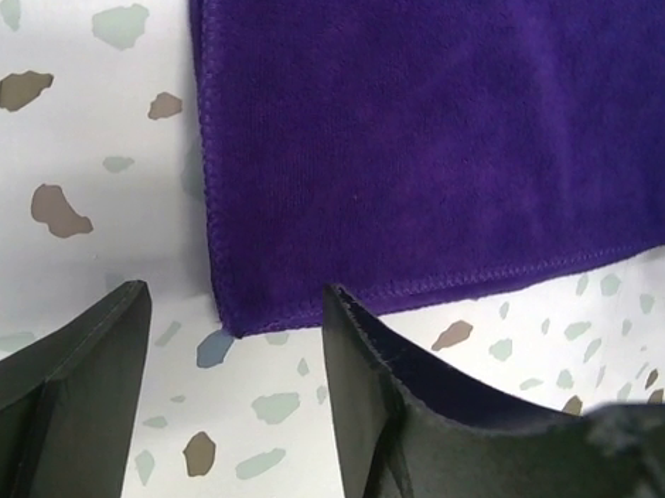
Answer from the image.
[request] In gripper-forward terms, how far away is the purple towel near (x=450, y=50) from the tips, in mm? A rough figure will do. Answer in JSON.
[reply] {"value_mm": 80}
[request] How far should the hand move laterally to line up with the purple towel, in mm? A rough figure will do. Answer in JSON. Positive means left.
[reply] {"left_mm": -71}
